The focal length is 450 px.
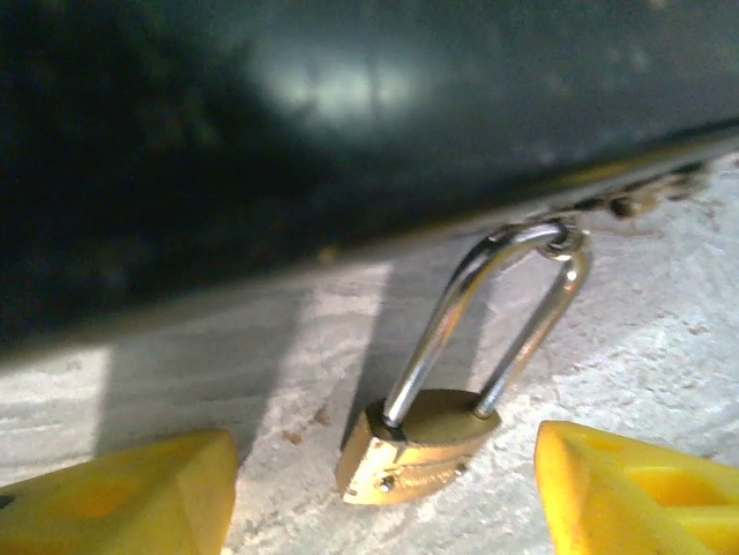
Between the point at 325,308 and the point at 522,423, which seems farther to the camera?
the point at 522,423

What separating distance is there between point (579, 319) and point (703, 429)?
0.253 ft

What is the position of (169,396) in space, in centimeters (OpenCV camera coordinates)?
(-4.0, 2.4, 9.1)

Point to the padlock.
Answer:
(415, 448)

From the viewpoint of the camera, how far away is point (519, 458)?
130 millimetres

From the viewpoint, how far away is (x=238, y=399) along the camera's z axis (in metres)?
0.097

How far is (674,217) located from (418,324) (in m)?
0.128

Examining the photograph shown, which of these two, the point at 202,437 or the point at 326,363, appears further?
the point at 326,363

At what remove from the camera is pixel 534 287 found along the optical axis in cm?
14.0

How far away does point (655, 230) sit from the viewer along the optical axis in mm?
171

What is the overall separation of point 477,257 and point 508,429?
8.1 centimetres

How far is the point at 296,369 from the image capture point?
10.4 cm

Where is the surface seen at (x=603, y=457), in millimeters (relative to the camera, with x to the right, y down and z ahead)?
(37, 28, 71)

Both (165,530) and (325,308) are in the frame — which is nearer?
(165,530)

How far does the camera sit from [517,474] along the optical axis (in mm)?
130

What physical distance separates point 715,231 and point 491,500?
0.153 m

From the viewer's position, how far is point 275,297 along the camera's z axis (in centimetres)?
10.3

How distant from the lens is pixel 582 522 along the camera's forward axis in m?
0.066
